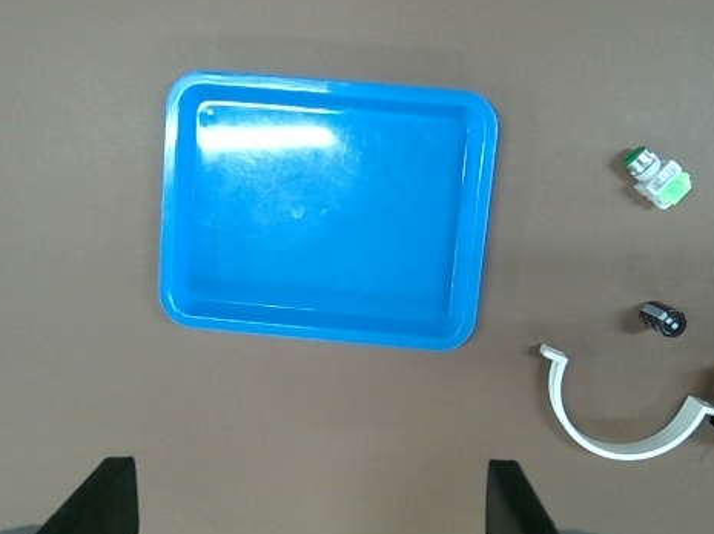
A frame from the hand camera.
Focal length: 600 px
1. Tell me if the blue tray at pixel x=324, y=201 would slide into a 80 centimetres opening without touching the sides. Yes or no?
Yes
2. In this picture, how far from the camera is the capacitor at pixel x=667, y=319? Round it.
Approx. 59 centimetres
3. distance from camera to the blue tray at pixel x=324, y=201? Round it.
Approx. 63 centimetres
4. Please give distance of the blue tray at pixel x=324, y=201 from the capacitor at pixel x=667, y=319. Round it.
Approx. 36 centimetres
